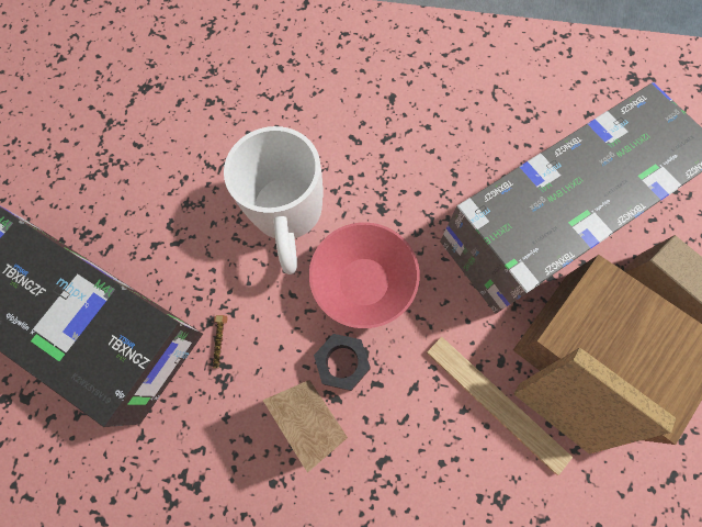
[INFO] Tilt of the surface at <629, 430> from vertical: 19 degrees
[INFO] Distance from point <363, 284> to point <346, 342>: 2.1 inches
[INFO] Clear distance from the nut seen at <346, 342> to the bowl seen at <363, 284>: 0.5 inches
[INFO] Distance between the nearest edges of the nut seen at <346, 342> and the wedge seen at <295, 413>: 0.3 inches
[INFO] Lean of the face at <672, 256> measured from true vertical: 90 degrees
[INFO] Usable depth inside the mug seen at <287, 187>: 2.6 inches
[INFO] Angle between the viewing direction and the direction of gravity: 18 degrees
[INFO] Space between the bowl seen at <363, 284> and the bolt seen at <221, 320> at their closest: 3.1 inches
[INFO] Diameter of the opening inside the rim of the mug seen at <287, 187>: 2.6 inches
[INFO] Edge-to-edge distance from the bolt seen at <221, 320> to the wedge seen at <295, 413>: 2.2 inches
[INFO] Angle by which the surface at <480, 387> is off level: 0 degrees
